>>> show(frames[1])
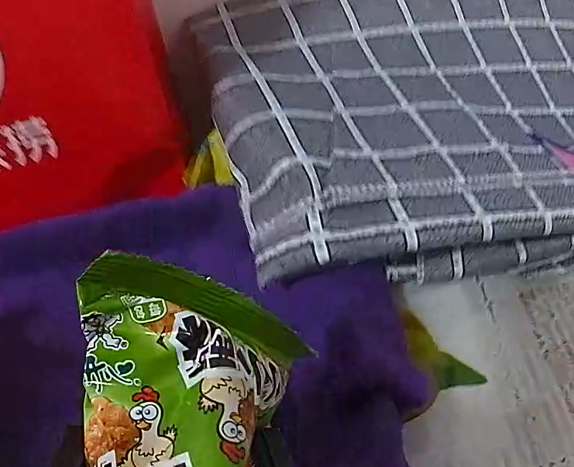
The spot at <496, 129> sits 27.3 cm from the camera.
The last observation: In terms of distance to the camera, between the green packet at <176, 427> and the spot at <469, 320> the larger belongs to the spot at <469, 320>.
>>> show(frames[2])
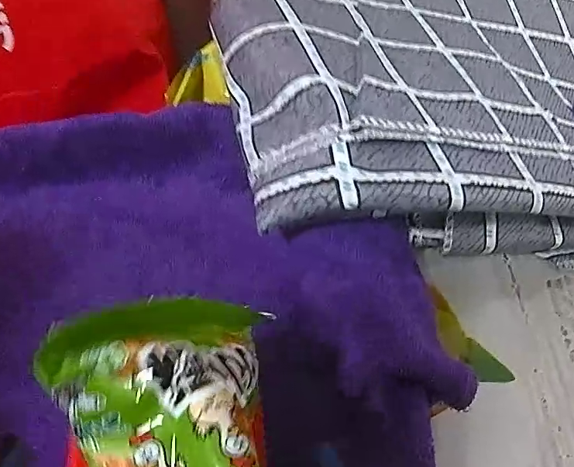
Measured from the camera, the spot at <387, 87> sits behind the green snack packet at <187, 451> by 10.2 cm.
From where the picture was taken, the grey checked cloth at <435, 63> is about 21.5 cm away.
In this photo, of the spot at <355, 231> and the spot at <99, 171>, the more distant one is the spot at <99, 171>.
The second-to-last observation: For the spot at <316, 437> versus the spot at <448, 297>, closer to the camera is the spot at <316, 437>.
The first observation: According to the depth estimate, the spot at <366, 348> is 19.0 cm from the camera.
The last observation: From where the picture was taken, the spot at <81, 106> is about 21.2 cm away.
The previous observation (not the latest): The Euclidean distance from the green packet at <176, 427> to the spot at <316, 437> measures 11.2 cm.
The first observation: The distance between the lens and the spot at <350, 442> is 17.7 cm.
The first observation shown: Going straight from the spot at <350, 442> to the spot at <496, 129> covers 20.5 cm.
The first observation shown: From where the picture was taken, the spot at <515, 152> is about 25.9 cm away.
